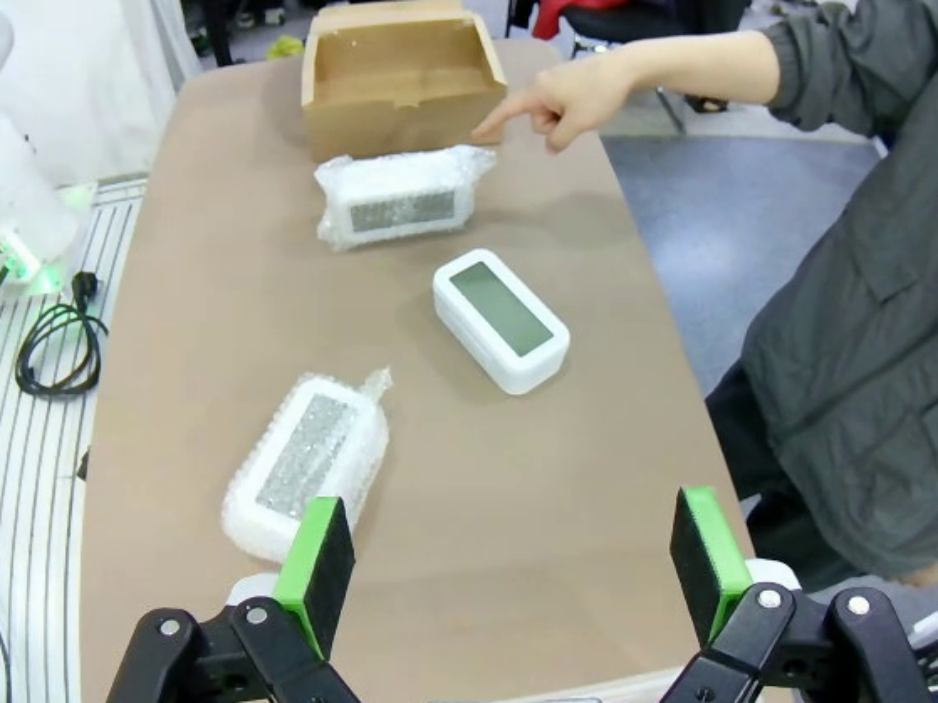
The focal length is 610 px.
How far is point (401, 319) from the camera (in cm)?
59.6
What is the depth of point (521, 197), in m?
0.70
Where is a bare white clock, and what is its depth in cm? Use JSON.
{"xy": [500, 316], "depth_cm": 54.8}
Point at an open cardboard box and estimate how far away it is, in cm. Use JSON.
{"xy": [395, 74], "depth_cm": 82.4}
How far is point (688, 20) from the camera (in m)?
2.13
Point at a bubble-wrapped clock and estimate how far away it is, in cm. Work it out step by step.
Pixel: (395, 197)
Opposite edges: (327, 204), (475, 190)
Span in pixels = sqrt((475 - 327)**2 + (204 - 190)**2) = 149 px
Physical span ~ 15.3 cm
Distance = focal length * physical span / span in pixels = 610 * 15.3 / 149 = 62.6 cm
